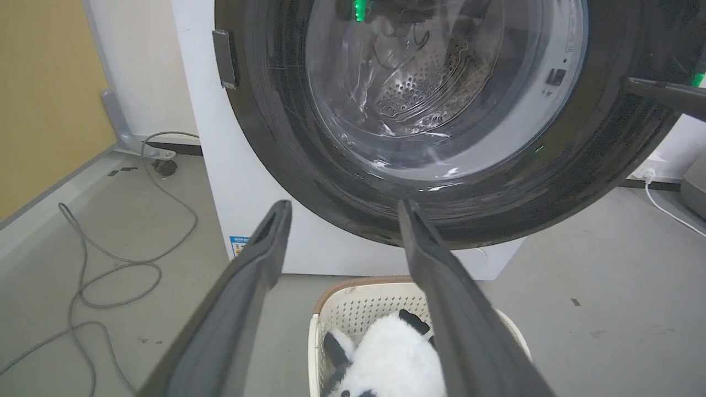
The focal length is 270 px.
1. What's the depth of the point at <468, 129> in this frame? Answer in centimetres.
43.8 cm
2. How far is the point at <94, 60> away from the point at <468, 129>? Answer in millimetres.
1057 mm
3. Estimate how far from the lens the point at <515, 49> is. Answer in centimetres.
36.1 cm
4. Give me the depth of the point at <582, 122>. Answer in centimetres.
35.4 cm
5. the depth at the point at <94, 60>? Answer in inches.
30.1 in
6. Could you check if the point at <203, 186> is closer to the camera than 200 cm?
yep
